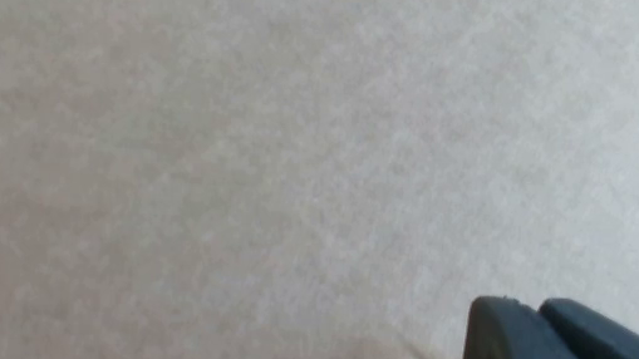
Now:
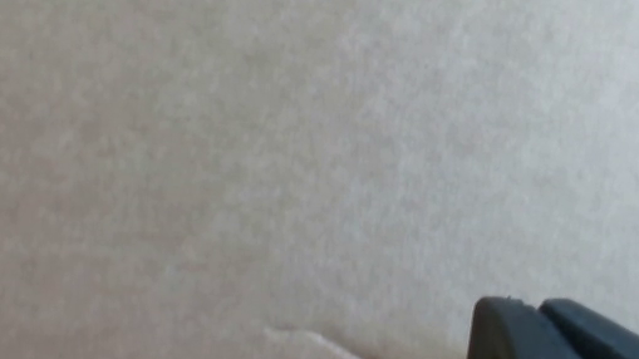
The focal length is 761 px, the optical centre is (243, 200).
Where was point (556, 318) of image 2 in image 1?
on the gripper
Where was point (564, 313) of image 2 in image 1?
on the gripper
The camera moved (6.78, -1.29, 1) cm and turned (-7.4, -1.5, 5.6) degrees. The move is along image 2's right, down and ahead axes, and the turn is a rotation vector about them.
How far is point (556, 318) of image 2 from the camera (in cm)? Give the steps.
Match in image 1: it moves with the camera, so can't triangulate
Depth ~ 11.0 cm
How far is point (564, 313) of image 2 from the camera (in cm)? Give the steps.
Match in image 1: it moves with the camera, so can't triangulate
Depth ~ 11.1 cm
